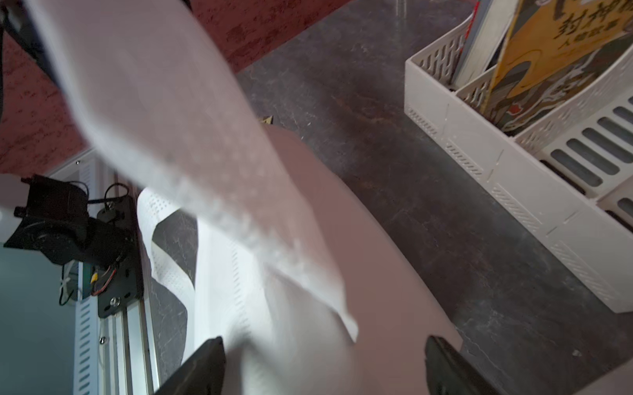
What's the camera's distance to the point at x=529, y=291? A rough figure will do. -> Somewhere near 0.27 metres.
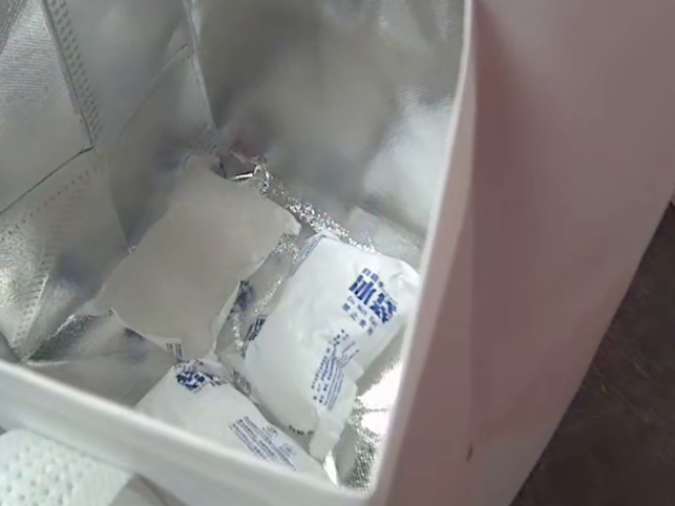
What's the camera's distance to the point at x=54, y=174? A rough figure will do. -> Somewhere near 0.31 metres.
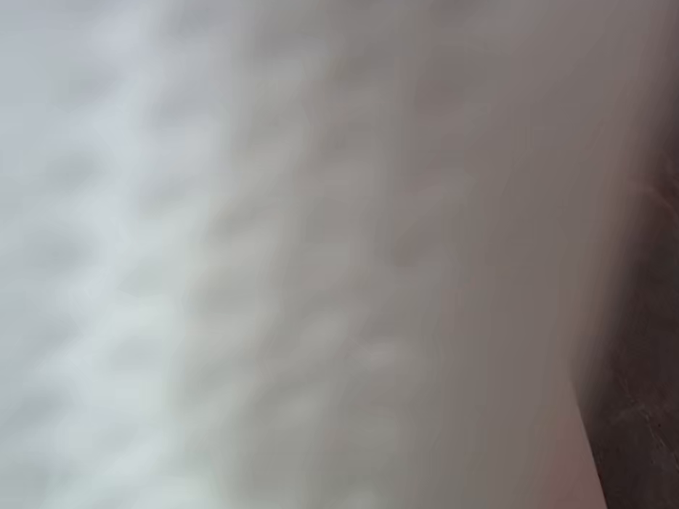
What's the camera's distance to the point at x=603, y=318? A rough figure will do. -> Somewhere near 0.30 metres.
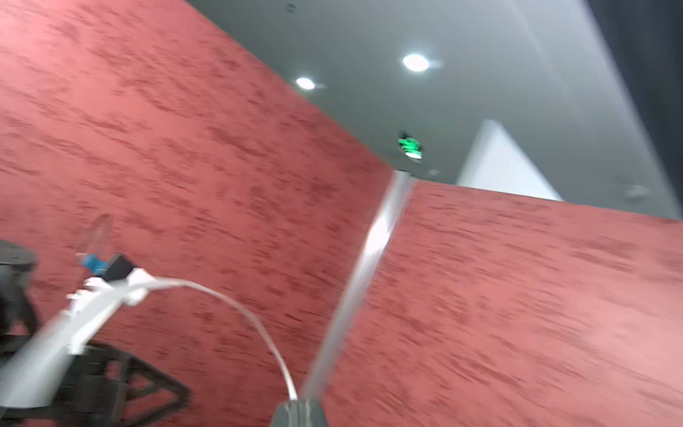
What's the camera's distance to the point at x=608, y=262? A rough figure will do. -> Somewhere near 0.61 metres.
